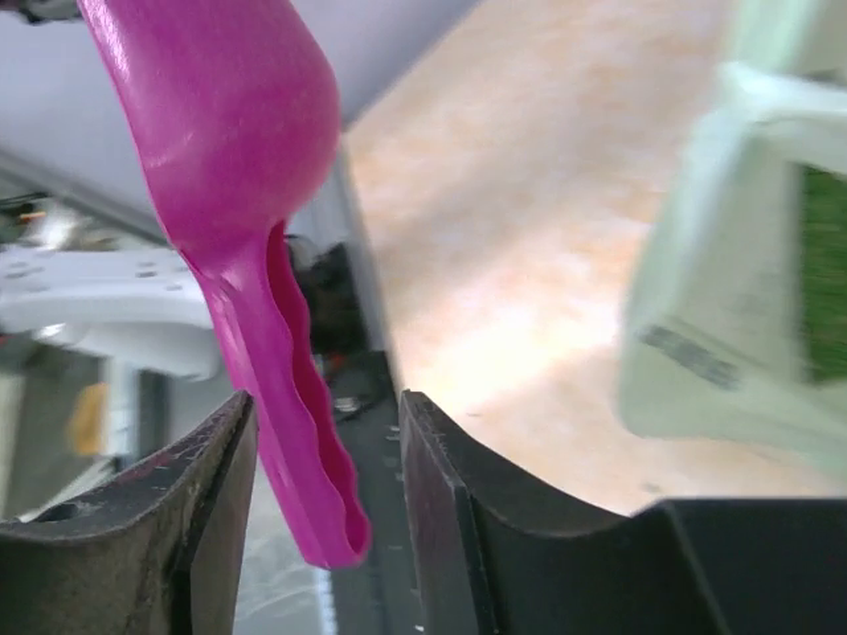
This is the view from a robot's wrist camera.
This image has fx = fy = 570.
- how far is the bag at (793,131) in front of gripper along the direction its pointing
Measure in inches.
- Estimated 2.1 in.
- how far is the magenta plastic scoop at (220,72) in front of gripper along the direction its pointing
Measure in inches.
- Estimated 2.0 in.
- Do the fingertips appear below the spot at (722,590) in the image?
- No.
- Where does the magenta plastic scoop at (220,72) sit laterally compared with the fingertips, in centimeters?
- 2.5 cm left to line up with the magenta plastic scoop at (220,72).
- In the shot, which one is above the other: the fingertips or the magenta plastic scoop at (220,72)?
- The magenta plastic scoop at (220,72) appears above the fingertips in the shot.
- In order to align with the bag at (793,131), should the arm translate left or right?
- Right.
